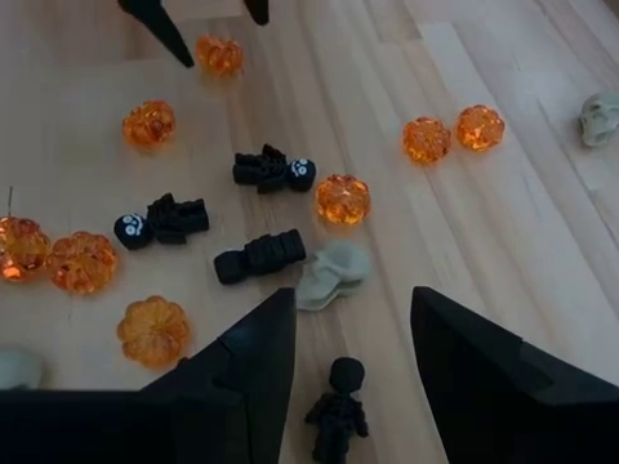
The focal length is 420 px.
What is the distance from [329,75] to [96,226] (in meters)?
0.134

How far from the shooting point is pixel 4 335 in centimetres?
14.7

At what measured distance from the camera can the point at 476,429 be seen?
7.2 centimetres

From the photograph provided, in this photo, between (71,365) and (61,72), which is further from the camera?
(61,72)

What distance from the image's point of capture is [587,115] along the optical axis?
212 millimetres

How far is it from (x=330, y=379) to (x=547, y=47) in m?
0.234

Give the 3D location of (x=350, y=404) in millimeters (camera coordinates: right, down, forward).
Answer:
(14, 58, 141)

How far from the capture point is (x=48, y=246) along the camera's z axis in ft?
0.510

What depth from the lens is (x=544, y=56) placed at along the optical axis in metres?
0.245

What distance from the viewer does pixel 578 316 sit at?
173mm

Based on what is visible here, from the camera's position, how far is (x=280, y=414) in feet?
0.281

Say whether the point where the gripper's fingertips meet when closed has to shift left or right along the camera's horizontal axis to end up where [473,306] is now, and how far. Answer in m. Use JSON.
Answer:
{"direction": "right", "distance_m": 0.055}

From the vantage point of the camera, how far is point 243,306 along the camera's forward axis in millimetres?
161

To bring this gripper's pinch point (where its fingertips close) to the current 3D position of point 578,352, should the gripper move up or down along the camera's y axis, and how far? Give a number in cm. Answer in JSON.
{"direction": "down", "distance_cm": 2.9}

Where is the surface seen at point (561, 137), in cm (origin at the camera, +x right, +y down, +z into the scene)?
(13.2, -4.9, 21.7)

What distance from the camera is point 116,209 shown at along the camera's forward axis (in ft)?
0.567

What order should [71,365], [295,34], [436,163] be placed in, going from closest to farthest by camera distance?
[71,365], [436,163], [295,34]

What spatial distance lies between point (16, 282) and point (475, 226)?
7.36 inches

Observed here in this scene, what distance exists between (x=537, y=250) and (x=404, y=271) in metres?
0.064

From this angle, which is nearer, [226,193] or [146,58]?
[226,193]

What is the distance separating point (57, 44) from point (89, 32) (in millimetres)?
17

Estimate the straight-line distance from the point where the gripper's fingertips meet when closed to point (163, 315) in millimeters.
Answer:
72

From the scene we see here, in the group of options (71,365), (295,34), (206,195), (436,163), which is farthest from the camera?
(295,34)

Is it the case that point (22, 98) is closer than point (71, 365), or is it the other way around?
point (71, 365)

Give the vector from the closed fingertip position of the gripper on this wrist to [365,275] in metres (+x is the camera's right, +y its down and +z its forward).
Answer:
(0.009, -0.003, 0.047)

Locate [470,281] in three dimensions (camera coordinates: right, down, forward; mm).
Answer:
(67, 21, 175)

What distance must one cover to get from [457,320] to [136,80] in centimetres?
18.9
